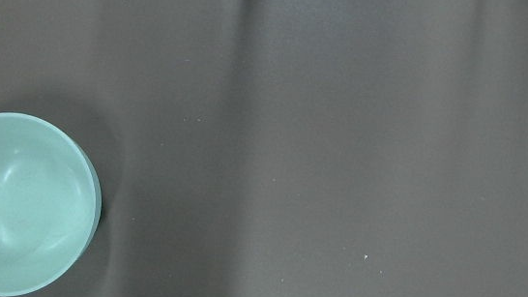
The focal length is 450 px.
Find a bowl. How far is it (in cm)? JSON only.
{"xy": [29, 183], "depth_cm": 38.2}
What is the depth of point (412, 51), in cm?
38.6
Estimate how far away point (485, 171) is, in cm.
37.8
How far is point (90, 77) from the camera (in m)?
0.390
